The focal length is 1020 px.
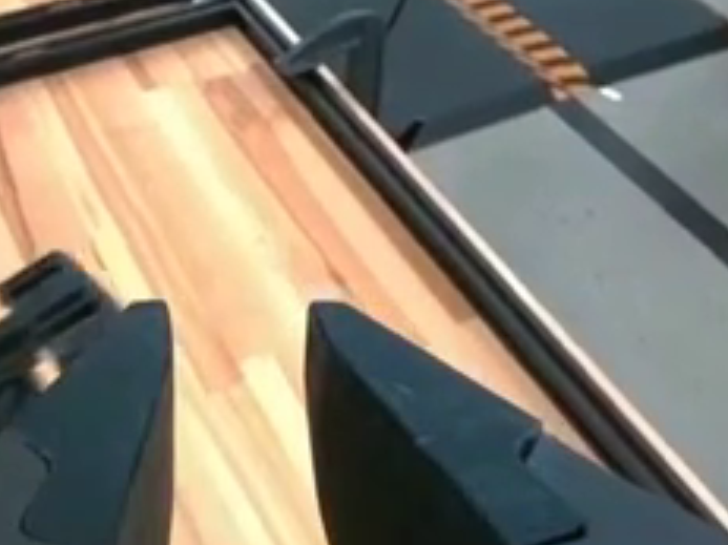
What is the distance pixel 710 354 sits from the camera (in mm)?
1828

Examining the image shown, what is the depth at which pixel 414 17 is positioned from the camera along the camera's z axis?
243.6 centimetres

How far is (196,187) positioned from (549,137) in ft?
5.040

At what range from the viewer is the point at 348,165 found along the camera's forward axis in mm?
766

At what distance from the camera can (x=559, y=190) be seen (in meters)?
2.060

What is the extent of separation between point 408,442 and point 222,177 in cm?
67.2

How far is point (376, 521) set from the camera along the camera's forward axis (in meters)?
0.093

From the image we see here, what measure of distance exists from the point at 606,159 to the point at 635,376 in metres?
0.540

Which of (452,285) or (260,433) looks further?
(452,285)

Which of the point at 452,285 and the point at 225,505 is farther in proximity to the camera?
the point at 452,285

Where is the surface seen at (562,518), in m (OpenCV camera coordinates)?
(0.012, 0.015, 0.069)

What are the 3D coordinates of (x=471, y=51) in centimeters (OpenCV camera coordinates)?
(23.3, -50.0, 236.6)

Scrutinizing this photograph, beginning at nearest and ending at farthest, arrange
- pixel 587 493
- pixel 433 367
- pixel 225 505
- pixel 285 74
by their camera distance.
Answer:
pixel 587 493 → pixel 433 367 → pixel 225 505 → pixel 285 74

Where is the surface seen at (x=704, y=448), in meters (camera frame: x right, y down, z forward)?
(0.492, 0.256, 1.697)

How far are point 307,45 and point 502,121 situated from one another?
1437 mm

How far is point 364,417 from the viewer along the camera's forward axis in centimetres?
9.5

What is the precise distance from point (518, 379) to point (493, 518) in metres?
0.589

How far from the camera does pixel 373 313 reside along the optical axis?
26.58 inches

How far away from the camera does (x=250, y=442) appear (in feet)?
1.959

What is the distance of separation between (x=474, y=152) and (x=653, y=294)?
0.439m

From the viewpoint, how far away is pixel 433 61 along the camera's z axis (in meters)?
2.321

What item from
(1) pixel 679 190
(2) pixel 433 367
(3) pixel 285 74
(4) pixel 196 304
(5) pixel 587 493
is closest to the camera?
(5) pixel 587 493

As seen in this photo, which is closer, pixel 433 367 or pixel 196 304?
pixel 433 367
